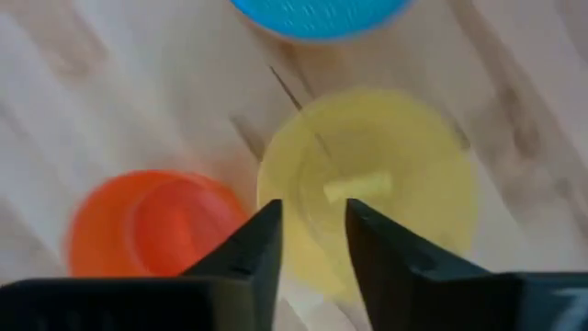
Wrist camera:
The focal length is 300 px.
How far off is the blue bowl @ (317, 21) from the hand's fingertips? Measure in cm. 9.4
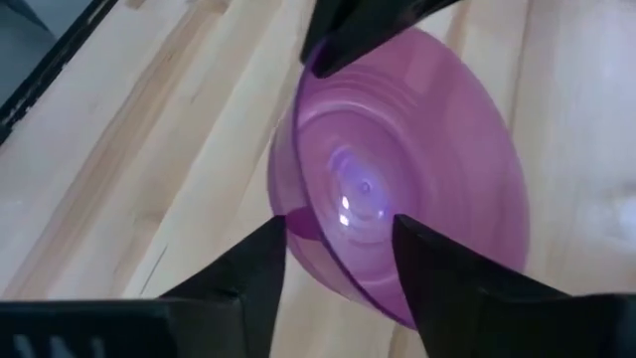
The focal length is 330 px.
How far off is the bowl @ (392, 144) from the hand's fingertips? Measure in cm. 6.9
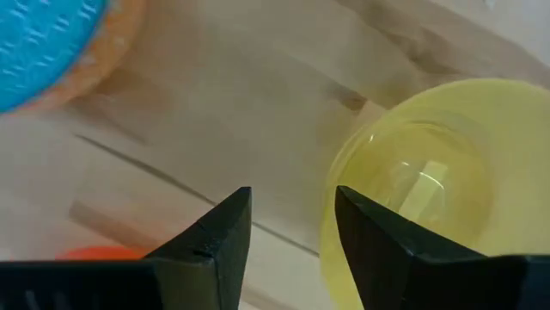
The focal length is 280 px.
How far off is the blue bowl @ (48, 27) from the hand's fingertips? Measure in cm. 10.3
